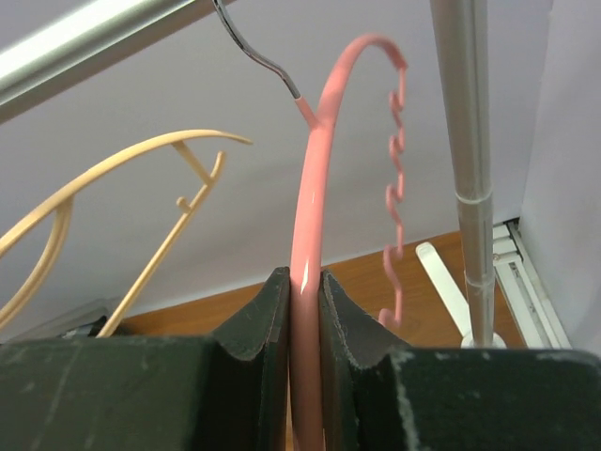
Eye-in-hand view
The rail at (94,38) vs the surface at (452,332): is the first one nearer the camera? Yes.
From where this photo was taken, how far away is the surface at (308,386)? 10.8 cm.
Which of the surface at (172,268) and the surface at (304,241) is at the front, depth-wise? The surface at (304,241).
What's the depth of the surface at (366,324) in this frame? 8.9 cm.
What's the depth to the surface at (423,199)? 57.2 cm.
Tell me the distance from the viewpoint to the surface at (110,236). 60.4 cm.
